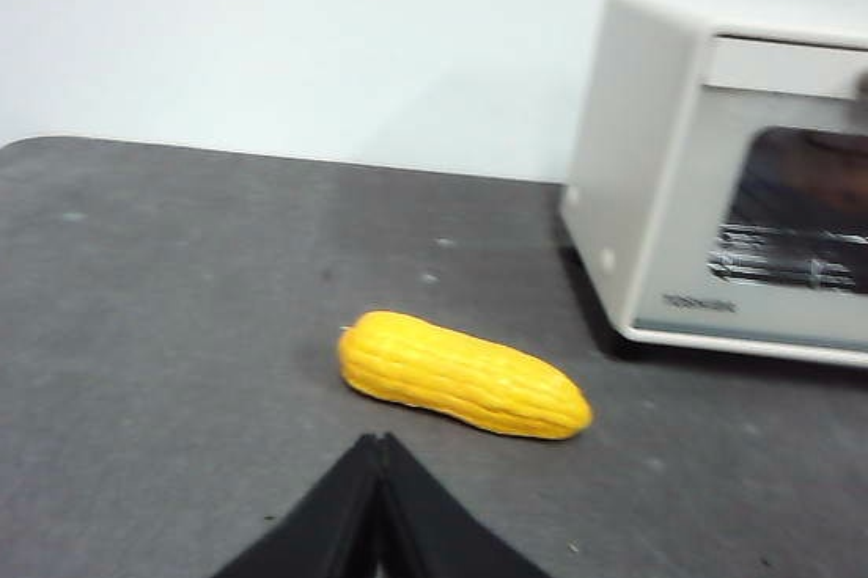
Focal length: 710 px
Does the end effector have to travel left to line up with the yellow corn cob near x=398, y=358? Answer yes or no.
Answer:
No
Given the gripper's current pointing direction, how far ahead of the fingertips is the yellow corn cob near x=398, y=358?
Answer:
23.5 cm or so.
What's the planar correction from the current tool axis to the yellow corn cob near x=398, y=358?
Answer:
Move 1.0 cm right and 8.2 cm down.
